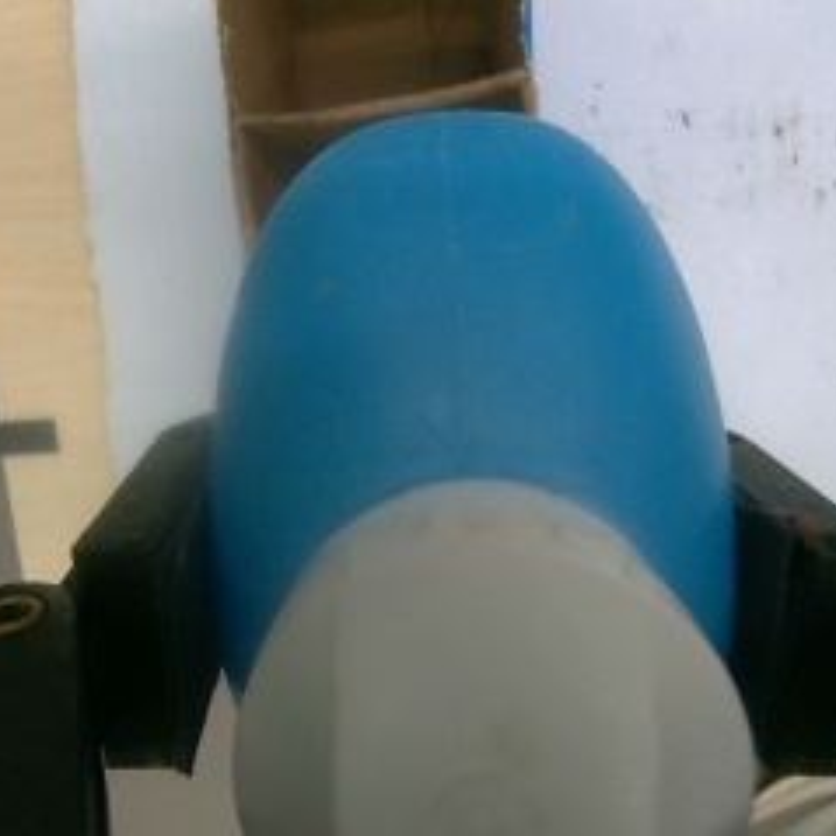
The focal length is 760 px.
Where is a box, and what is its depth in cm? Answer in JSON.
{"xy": [337, 61], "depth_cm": 40.1}
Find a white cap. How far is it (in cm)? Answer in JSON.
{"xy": [491, 694], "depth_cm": 5.0}
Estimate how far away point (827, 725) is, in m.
0.073
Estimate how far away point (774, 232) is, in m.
0.401
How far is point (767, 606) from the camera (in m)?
0.074
